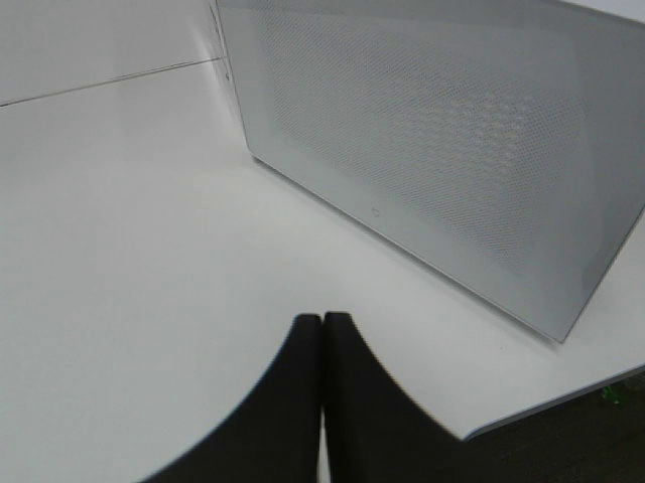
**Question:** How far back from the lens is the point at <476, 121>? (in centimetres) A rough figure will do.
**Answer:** The camera is 29 centimetres from the point at <476, 121>.

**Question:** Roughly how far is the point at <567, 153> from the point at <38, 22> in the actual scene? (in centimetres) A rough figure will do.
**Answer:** It's about 70 centimetres.

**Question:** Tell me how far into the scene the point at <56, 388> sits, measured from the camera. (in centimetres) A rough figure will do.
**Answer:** 39 centimetres, roughly.

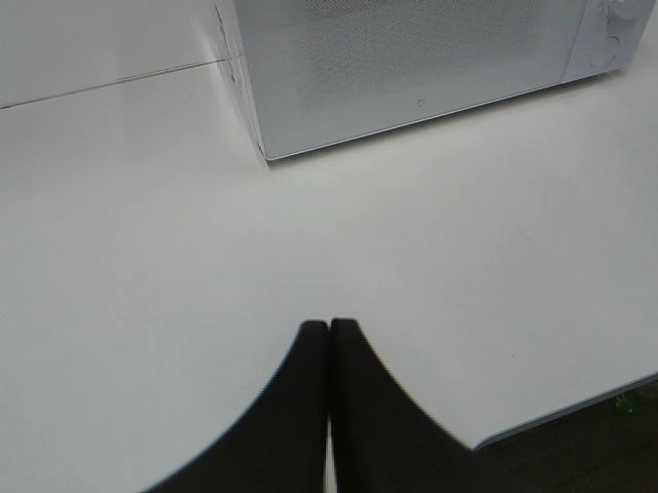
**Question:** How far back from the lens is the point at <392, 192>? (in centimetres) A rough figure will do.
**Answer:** The camera is 51 centimetres from the point at <392, 192>.

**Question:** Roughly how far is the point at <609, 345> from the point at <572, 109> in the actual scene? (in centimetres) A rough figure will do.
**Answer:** It's about 30 centimetres.

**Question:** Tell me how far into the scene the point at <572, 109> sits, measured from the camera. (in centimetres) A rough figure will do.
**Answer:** 57 centimetres, roughly.

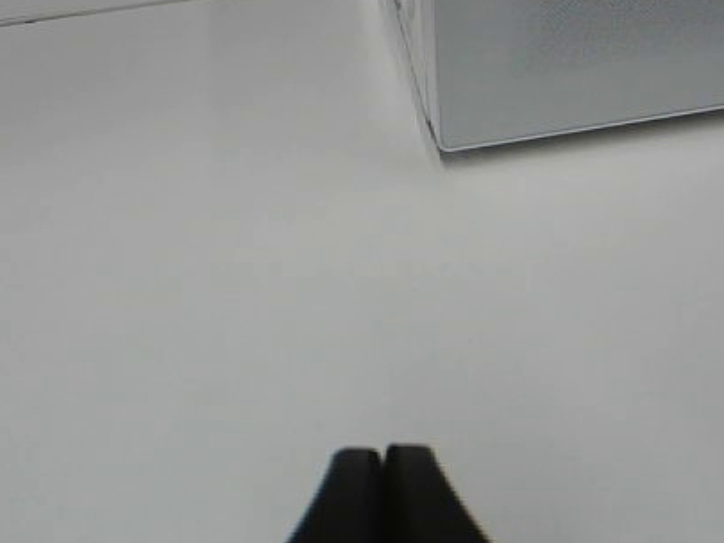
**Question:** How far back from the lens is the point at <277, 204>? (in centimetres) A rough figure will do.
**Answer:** The camera is 54 centimetres from the point at <277, 204>.

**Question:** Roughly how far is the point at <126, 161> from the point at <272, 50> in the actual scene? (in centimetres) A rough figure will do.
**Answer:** It's about 15 centimetres.

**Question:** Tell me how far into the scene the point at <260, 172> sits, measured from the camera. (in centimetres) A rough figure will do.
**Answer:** 56 centimetres, roughly.

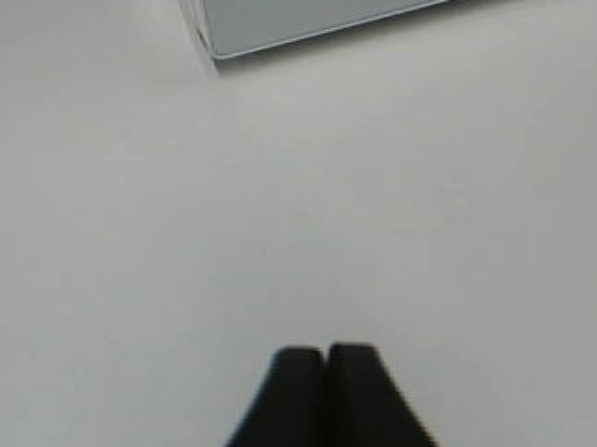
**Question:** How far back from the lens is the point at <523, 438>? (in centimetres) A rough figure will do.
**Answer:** The camera is 38 centimetres from the point at <523, 438>.

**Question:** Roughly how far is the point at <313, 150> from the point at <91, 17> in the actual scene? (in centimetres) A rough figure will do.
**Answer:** It's about 20 centimetres.

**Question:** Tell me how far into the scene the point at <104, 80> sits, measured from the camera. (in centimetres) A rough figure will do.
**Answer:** 55 centimetres, roughly.

